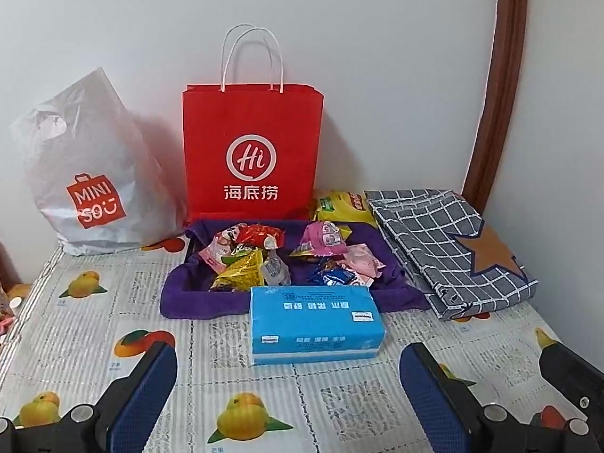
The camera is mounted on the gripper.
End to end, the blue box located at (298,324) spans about 153 millimeters.
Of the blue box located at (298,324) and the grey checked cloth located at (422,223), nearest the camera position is the blue box.
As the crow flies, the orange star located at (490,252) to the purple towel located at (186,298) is 561 millimeters.
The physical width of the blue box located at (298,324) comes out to 92 millimeters.
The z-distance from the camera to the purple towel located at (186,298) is 417 millimeters.
